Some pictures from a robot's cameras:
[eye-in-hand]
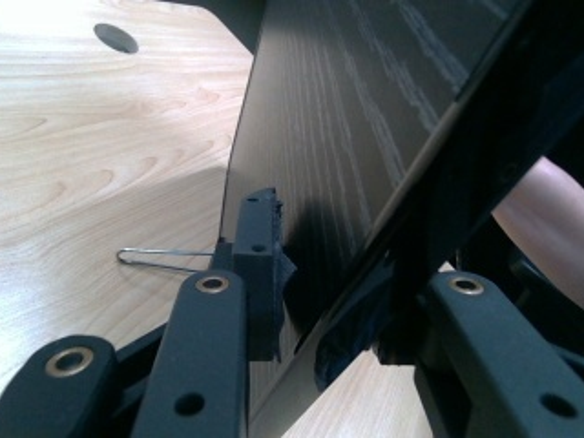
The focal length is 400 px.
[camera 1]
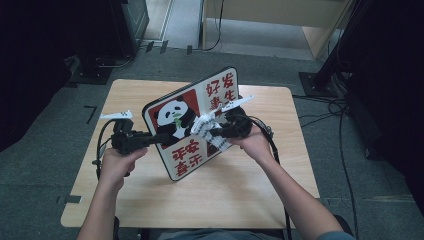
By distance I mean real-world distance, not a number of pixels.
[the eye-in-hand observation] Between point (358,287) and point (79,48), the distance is 425 mm.
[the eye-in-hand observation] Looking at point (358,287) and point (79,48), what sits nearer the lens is point (358,287).
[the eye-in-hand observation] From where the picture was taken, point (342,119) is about 84 mm away.
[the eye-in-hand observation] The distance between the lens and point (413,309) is 81 mm.
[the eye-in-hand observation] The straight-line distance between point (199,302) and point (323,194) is 35 mm.
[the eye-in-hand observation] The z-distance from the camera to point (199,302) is 71 mm.
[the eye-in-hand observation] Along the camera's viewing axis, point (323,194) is 87 mm out.
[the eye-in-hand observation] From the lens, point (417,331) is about 82 mm away.
